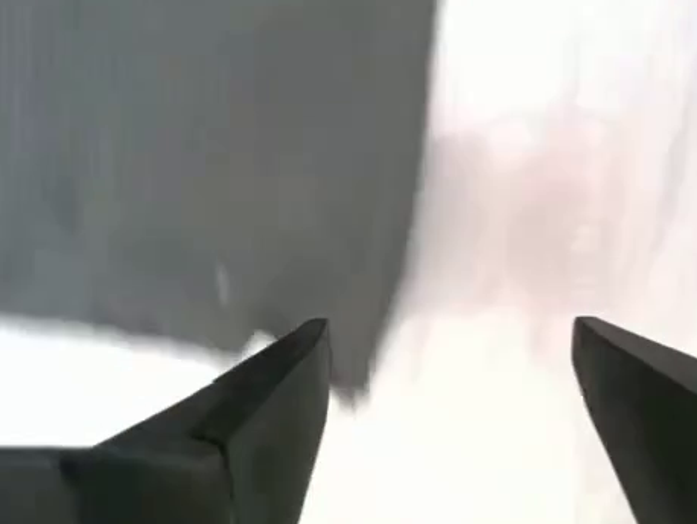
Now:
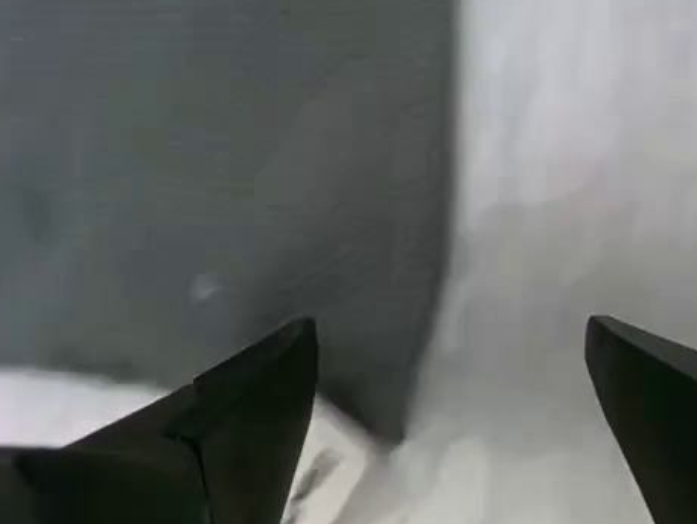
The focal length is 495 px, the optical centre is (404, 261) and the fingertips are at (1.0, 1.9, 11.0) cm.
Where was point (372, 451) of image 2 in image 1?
[340, 406]
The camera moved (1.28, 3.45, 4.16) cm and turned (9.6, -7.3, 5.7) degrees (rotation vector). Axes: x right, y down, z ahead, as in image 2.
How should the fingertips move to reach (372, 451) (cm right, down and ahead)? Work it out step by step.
In image 1: (340, 406)
Lens distortion: small
Without the rotation = (340, 406) rotated by (-9.6, 7.3, -5.7) degrees = (421, 503)
Shift in y = 503 - 451 = 52 px
Pixels from centre = 503 - 261 = 242 px
Depth = (focal length · move down - pixels from centre · move ahead) / shift = (495 · 3.45 - 242 · 4.16) / 52 = (1707.75 - 1006.72) / 52 = 701.03 / 52 = 13.5 cm
Right of the camera = (x - centre x) · depth / focal length = (372 - 404) · 13.5 / 495 = -0.9 cm
Down from the camera = (y - centre y) · depth / focal length = (451 - 261) · 13.5 / 495 = 5.2 cm
Offset = (right, down, depth) - fingertips = (-0.9, 5.2, 13.5) - (1.0, 1.9, 11.0) = (-1.9, 3.3, 2.5) cm
Between the fingers? no
